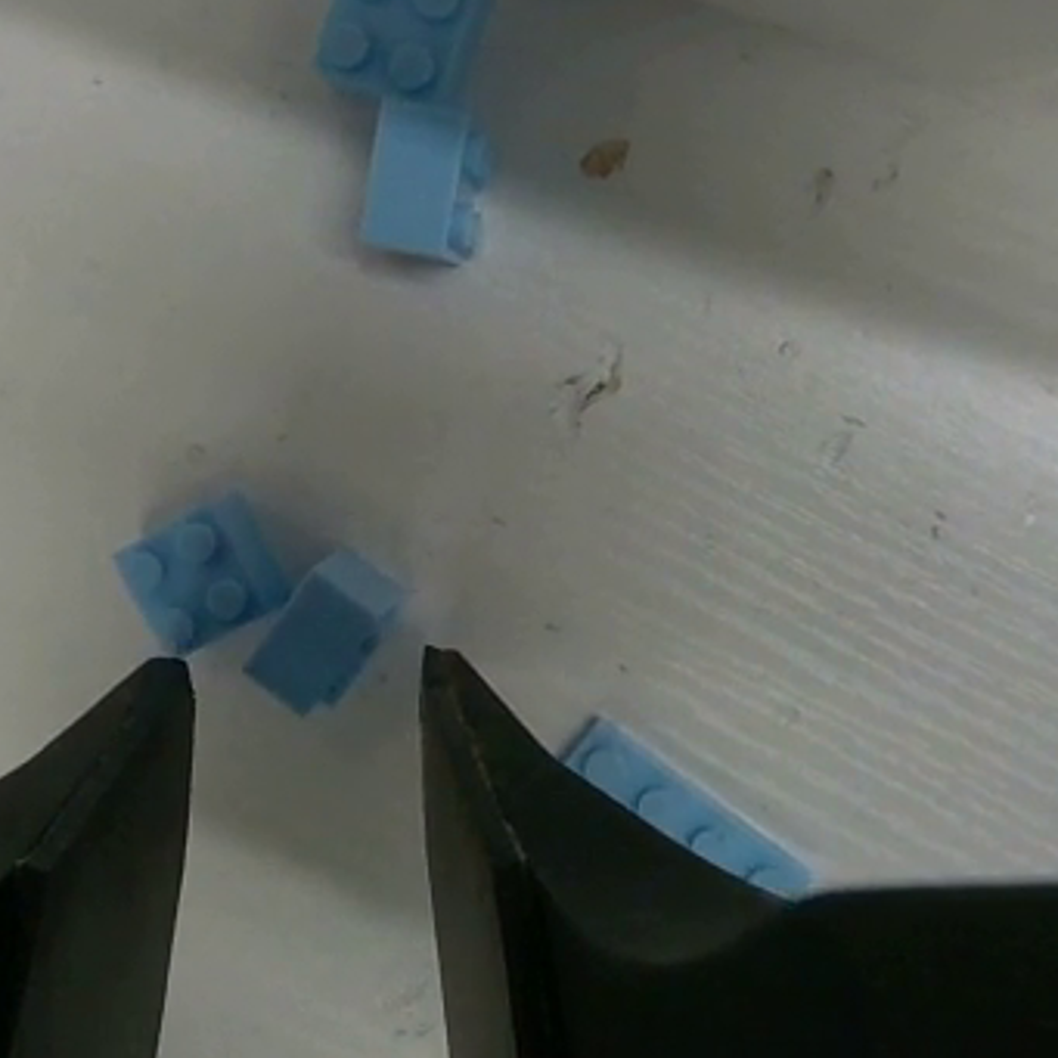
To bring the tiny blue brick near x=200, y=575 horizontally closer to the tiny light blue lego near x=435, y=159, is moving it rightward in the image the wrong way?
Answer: no
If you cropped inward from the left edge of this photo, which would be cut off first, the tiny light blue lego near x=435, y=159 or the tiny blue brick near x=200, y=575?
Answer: the tiny blue brick
